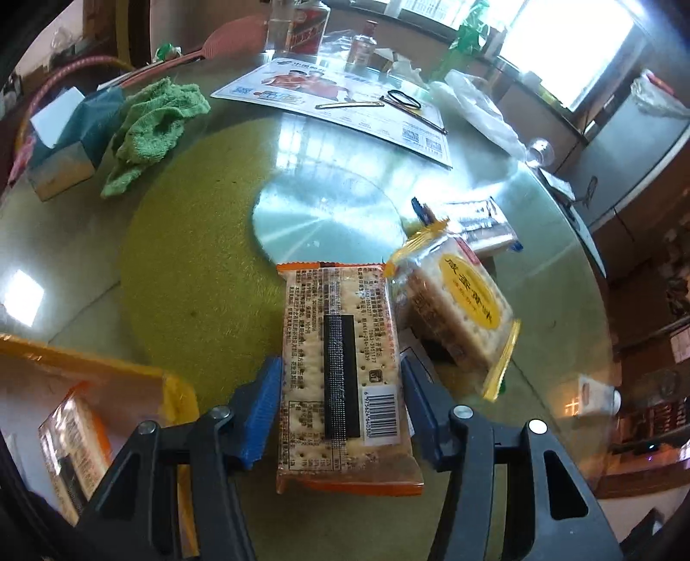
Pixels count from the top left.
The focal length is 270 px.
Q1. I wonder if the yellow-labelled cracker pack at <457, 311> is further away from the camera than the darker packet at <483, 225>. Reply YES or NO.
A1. NO.

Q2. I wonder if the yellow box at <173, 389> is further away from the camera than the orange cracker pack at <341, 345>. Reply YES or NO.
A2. NO.

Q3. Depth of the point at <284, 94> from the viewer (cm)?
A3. 26.5 cm or so.

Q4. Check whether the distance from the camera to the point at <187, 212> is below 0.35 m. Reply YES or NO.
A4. YES.

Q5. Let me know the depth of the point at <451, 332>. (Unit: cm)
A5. About 12.8 cm.

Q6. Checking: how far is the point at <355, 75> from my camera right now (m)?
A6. 0.354 m.

